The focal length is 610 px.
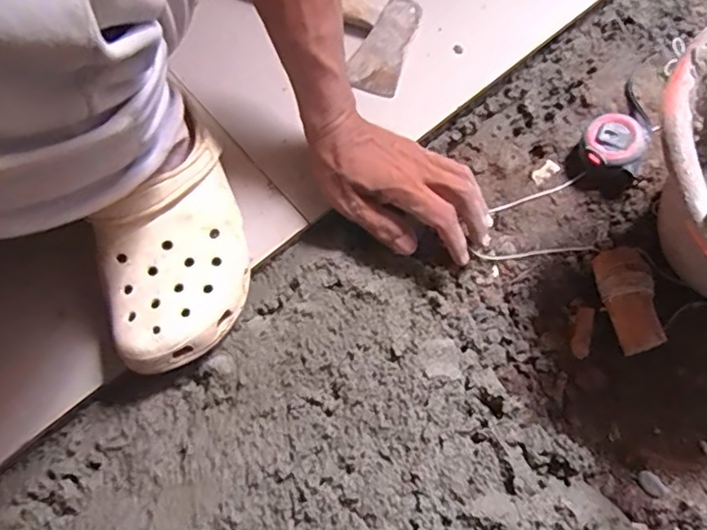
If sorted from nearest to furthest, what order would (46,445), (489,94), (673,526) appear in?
(673,526), (46,445), (489,94)

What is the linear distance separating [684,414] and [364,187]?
1.078 ft

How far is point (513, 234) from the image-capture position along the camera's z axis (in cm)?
56.1

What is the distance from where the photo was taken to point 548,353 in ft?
1.67

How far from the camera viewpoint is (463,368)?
0.49 metres

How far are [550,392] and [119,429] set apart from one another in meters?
0.35

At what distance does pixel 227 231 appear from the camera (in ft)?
1.67

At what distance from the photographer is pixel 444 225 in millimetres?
491

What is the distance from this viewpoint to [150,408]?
506 mm

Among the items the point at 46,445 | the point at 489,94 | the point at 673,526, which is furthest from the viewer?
the point at 489,94

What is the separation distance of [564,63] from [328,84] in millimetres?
279

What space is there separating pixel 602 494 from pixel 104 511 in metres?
0.38

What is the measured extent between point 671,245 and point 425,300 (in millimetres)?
239

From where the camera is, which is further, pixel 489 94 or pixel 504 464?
pixel 489 94

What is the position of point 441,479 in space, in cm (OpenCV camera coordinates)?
(6.9, 16.6, 46.3)

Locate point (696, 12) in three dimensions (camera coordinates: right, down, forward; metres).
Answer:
(0.371, -0.274, 0.611)

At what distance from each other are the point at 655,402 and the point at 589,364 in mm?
62

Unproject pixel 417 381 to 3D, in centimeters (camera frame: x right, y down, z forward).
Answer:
(5.3, 9.4, 48.7)

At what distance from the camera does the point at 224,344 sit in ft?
1.69

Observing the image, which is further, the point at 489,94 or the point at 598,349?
the point at 489,94

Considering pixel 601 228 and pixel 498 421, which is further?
pixel 601 228

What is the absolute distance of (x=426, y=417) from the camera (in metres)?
0.48

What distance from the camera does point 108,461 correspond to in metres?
0.50
